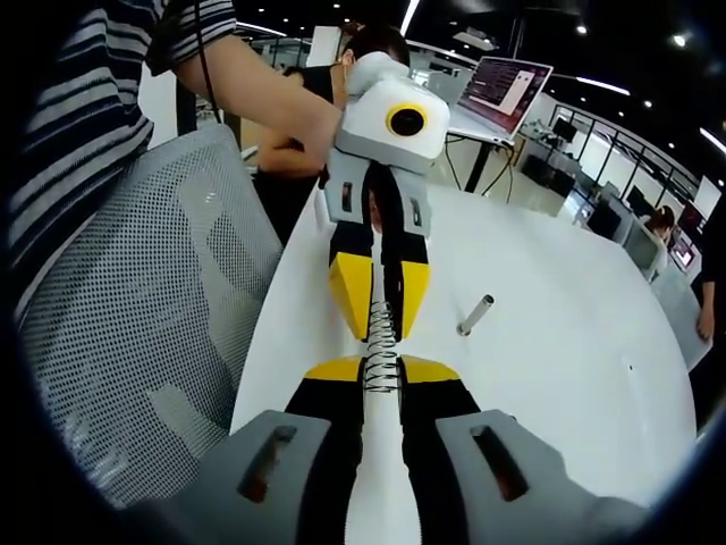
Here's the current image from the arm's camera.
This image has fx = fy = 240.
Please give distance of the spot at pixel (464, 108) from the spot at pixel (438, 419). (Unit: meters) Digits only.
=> 0.896
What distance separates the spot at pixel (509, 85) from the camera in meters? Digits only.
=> 0.469
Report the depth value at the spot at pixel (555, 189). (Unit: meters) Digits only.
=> 3.564
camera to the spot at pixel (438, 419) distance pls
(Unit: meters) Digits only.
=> 0.060
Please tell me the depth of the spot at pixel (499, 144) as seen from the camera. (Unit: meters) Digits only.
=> 0.498
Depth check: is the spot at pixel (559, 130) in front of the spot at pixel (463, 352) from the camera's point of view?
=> No
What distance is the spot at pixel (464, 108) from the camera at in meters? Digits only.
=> 0.672
